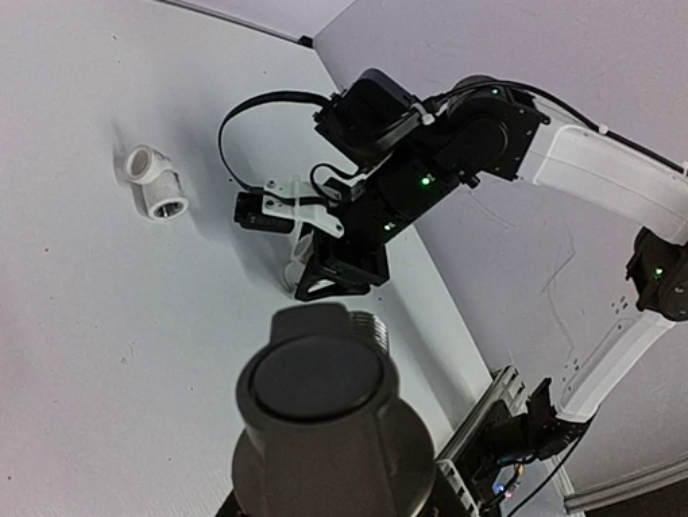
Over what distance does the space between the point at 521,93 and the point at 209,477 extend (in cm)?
38.5

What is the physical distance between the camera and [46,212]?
308 millimetres

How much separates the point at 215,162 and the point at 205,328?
0.20 metres

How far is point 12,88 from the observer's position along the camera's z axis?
31.7cm

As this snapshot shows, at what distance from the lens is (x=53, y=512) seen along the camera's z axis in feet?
0.71

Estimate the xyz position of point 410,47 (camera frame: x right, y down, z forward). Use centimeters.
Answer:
(12.2, -38.3, 77.2)

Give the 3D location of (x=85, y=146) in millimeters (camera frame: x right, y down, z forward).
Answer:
(-234, -98, 361)

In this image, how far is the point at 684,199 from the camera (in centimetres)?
31.3

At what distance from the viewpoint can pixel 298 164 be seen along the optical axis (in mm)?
608

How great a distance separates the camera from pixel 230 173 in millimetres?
495

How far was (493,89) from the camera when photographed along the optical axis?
320 millimetres

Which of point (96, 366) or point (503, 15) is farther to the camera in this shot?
point (503, 15)

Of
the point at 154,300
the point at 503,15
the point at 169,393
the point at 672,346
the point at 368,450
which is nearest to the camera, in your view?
the point at 368,450

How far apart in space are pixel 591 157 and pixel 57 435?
1.415ft

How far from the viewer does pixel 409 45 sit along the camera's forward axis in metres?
0.77

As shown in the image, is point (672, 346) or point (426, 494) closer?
point (426, 494)

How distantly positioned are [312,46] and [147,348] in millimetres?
757

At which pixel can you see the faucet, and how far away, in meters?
(321, 436), 0.059 meters
